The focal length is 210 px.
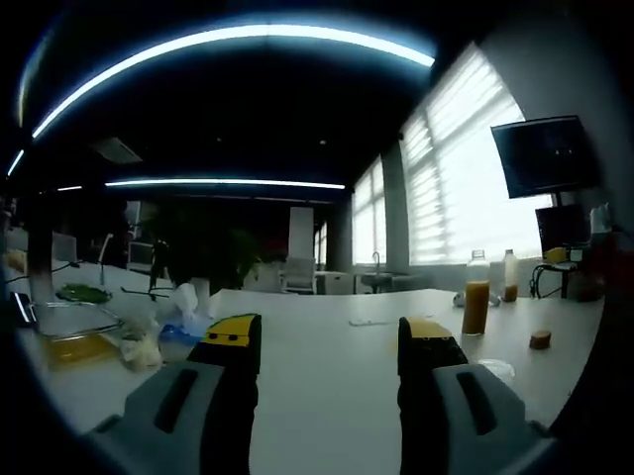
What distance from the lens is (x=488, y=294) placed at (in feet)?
1.243

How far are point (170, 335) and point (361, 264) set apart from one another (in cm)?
390.4

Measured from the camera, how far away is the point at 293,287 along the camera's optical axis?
10.009 ft

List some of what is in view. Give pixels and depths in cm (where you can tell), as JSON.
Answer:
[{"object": "yellow-filled container", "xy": [74, 346]}, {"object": "table", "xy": [317, 396], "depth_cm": 23.3}, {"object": "jar", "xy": [475, 305], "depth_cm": 38.9}, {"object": "tissue box", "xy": [183, 319], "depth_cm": 27.1}]

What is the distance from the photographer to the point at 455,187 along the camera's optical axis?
1.620 metres

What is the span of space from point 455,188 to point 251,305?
1.846 metres

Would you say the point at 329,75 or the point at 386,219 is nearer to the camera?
the point at 329,75

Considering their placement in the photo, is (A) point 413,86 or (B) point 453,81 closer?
(B) point 453,81

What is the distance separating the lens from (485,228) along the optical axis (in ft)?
4.111

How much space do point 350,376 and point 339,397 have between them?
2.89 inches

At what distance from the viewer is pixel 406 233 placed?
2.447 meters

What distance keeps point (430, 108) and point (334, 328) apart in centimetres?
243.0

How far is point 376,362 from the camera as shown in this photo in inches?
13.80

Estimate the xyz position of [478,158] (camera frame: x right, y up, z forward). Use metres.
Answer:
(1.267, 0.578, 1.302)

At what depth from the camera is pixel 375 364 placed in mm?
340

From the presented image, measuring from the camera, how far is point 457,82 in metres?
1.372

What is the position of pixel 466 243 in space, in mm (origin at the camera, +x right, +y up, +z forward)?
(1187, -122, 1464)

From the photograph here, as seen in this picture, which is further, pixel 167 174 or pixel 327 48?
pixel 167 174
